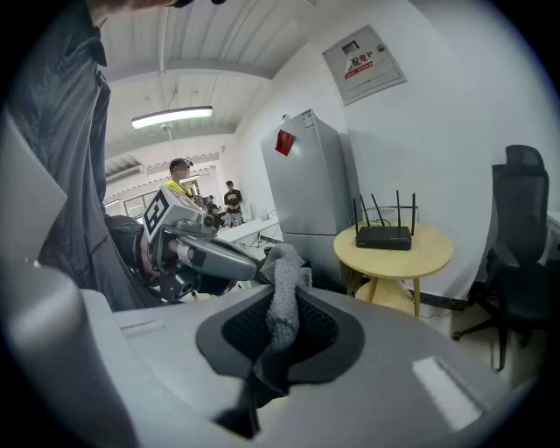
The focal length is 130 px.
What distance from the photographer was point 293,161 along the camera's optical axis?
2.868 feet

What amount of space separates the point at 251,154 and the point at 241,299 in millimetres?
2781

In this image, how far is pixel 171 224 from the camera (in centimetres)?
14.7

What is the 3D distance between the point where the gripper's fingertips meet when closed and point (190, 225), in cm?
13.9

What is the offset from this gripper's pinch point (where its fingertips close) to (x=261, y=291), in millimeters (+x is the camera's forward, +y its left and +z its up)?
(-16, 8, 1)

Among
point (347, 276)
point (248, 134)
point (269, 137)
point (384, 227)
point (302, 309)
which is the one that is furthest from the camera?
point (248, 134)

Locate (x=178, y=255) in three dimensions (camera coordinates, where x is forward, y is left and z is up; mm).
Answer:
(138, 128, -43)

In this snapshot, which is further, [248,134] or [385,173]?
[248,134]

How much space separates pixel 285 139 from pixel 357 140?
512 millimetres

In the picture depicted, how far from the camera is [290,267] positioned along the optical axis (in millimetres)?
103

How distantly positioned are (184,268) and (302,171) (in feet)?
2.823

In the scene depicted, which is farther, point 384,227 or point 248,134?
point 248,134

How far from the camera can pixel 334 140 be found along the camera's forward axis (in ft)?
3.000

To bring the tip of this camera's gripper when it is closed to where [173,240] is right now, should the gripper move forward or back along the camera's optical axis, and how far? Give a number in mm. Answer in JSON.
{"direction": "forward", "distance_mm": 33}

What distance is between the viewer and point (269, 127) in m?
1.802

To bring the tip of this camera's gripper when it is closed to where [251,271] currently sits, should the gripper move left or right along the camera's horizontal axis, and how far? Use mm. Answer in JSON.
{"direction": "left", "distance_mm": 28}

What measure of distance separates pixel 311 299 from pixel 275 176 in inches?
41.03

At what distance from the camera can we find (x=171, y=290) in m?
0.137

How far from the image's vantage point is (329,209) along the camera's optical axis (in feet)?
2.694

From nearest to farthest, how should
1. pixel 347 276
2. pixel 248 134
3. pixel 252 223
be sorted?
pixel 347 276 < pixel 252 223 < pixel 248 134

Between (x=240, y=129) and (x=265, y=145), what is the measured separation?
2.214 metres

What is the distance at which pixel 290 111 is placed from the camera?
142.1 centimetres

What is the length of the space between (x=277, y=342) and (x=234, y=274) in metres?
0.085

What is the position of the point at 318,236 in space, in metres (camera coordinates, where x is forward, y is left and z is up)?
(0.941, -0.264, -0.111)

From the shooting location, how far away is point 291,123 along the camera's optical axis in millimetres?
769

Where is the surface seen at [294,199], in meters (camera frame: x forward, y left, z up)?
(0.985, -0.095, 0.164)

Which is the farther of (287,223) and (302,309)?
(287,223)
